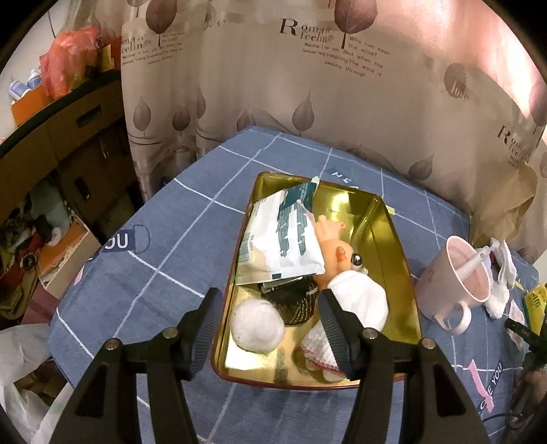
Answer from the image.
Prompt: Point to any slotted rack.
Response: I can't spot any slotted rack.

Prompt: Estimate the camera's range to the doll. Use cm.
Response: That's 18.1 centimetres.

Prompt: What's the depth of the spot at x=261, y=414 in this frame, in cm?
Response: It's 12.7 centimetres away.

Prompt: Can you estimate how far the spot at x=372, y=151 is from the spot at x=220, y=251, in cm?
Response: Around 39.0 centimetres.

